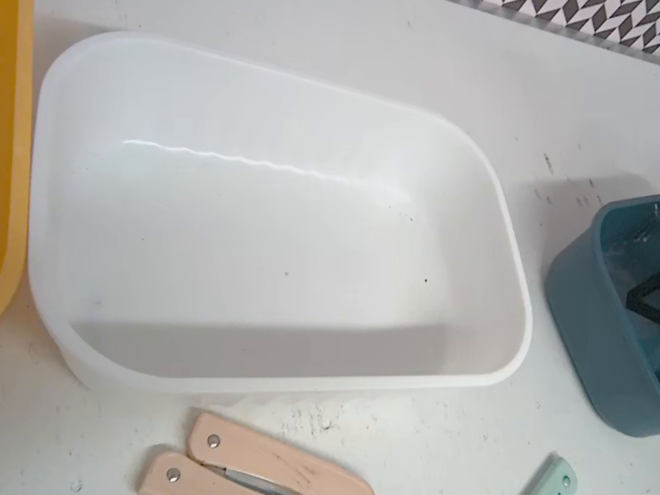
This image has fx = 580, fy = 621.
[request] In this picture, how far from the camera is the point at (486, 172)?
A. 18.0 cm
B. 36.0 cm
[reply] B
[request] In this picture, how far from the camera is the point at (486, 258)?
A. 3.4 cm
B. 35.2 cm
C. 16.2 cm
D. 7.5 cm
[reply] B
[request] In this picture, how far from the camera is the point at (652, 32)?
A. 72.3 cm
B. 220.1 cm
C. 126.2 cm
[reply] A
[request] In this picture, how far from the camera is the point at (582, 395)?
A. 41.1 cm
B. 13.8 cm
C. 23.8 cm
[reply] A
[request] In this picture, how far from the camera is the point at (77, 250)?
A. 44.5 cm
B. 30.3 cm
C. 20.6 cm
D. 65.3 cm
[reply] B
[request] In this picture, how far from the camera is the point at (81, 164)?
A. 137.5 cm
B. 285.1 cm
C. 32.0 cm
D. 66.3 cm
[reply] C
